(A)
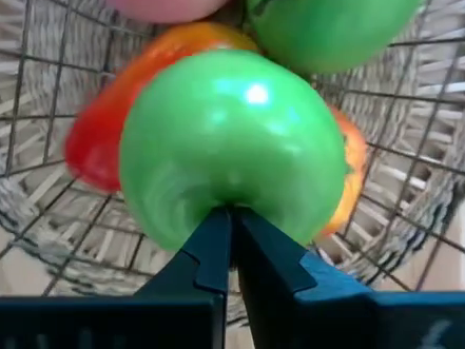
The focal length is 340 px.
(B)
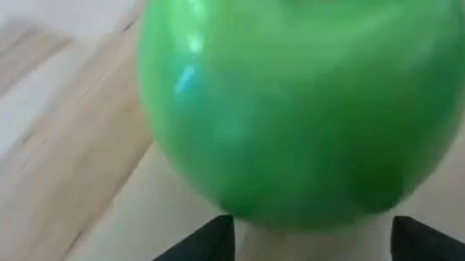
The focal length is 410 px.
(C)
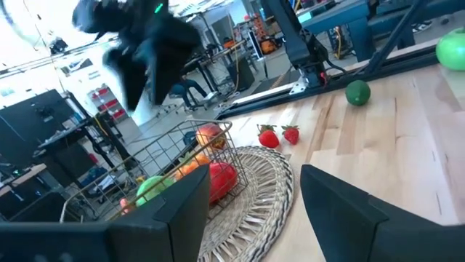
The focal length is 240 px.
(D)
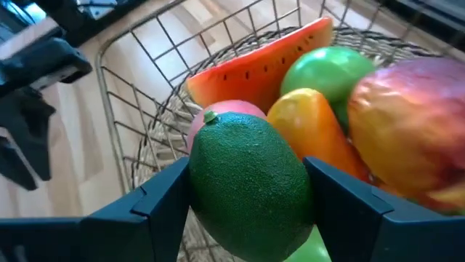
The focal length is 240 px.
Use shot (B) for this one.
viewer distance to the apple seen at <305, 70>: 76mm
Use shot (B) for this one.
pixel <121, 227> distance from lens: 125mm
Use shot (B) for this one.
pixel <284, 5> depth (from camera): 80mm
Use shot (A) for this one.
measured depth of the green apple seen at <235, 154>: 102mm
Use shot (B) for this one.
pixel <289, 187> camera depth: 82mm
